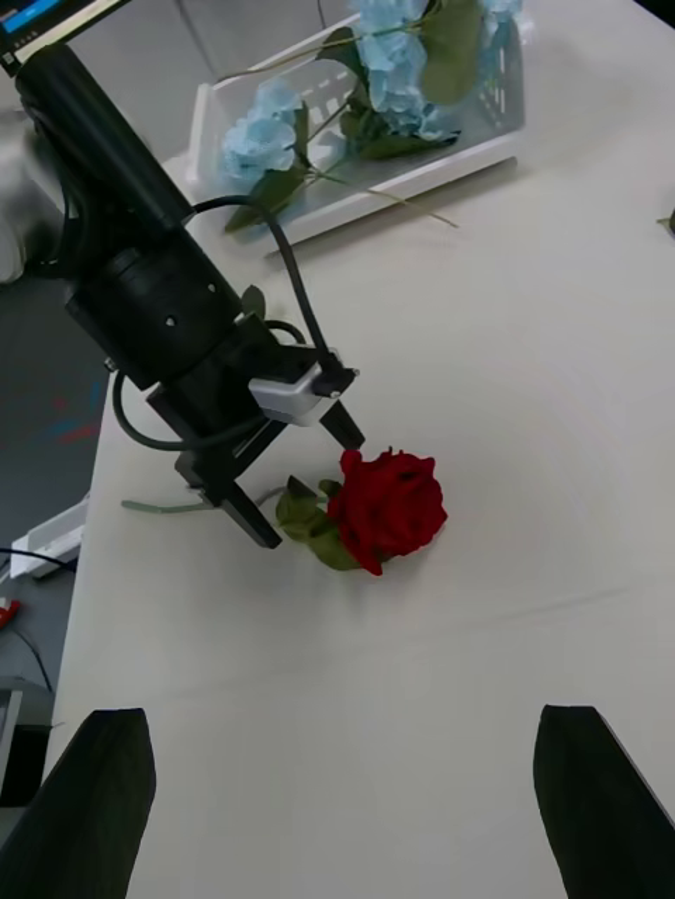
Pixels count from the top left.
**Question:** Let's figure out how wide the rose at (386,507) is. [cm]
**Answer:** 8.1

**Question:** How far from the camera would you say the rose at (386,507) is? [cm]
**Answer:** 35.2

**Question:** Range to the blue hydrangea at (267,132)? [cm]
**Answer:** 56.5

